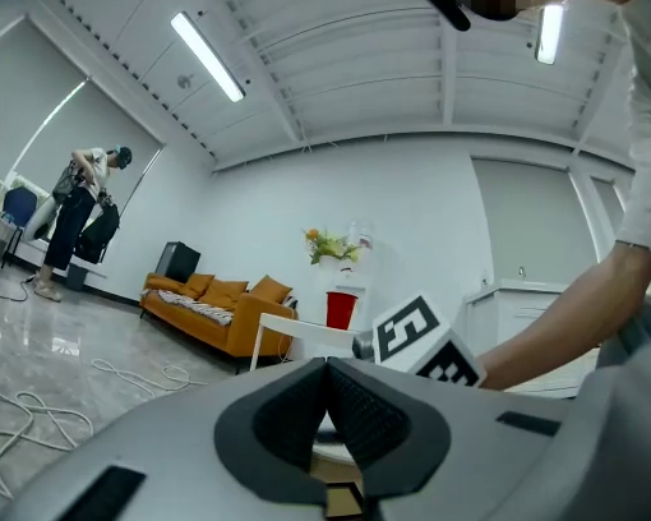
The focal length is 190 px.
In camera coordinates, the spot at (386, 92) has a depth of 5.7 feet.
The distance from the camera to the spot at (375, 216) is 6.0 feet.
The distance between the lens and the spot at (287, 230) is 7.0 feet.
